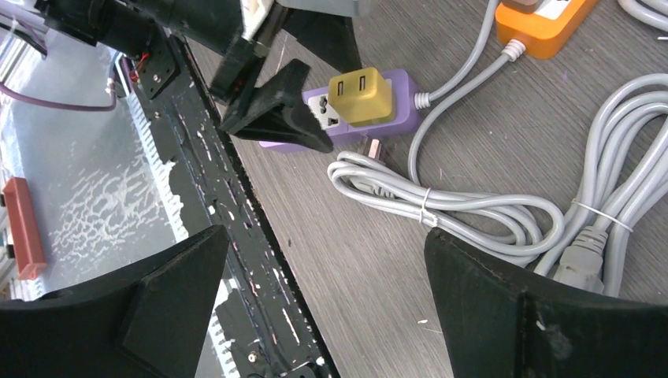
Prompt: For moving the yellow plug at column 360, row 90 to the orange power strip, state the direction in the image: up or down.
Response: up

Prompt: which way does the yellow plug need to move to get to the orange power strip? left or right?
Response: right

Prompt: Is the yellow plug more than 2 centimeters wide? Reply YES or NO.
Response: YES

